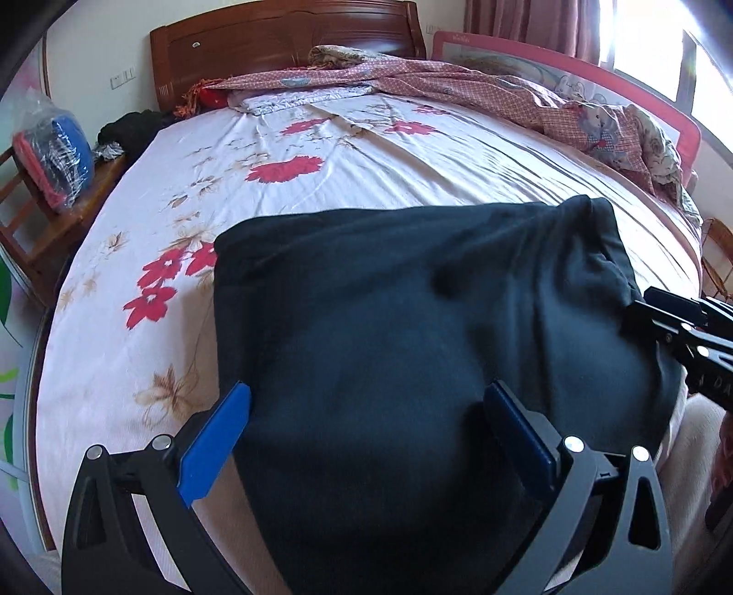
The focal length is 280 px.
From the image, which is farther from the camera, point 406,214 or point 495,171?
point 495,171

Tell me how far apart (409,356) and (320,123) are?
0.552 meters

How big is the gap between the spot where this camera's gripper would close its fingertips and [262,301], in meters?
0.065

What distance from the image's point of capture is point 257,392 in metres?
0.110

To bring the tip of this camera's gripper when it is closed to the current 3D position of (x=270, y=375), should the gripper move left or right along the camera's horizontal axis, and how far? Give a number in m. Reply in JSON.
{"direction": "left", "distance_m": 0.041}

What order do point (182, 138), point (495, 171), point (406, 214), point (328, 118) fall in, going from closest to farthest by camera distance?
point (406, 214) < point (495, 171) < point (328, 118) < point (182, 138)

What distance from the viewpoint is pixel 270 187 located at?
299 mm

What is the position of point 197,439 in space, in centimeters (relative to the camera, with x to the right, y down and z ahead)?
(-5.1, 4.0, 6.7)

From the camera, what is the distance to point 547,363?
0.361 feet

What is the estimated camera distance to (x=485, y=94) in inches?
23.69

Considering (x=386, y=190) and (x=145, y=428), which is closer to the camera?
(x=145, y=428)

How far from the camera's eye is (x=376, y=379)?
0.114m

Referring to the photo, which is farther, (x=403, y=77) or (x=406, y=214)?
(x=403, y=77)

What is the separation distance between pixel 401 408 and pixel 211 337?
0.138 m

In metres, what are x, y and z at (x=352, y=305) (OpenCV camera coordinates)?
(-0.007, -0.001, 0.135)

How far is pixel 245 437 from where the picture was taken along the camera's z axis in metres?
0.098

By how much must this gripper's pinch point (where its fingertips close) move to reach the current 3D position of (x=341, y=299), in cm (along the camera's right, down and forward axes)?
(-1.1, -3.9, 0.5)

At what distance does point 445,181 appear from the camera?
0.991 feet

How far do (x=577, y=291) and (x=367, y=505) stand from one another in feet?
0.539

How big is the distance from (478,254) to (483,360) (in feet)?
0.221

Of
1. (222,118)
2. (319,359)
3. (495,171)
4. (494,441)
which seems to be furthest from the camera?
(222,118)

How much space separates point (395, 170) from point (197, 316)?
0.276 meters

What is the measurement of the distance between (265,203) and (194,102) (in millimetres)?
1117

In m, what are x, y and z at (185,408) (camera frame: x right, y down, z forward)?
(-0.110, 0.062, 0.139)

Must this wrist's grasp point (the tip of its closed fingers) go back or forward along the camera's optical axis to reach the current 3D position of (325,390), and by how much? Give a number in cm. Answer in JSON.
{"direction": "back", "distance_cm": 2.1}

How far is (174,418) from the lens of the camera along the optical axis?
13.3 cm

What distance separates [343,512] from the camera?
8.1cm
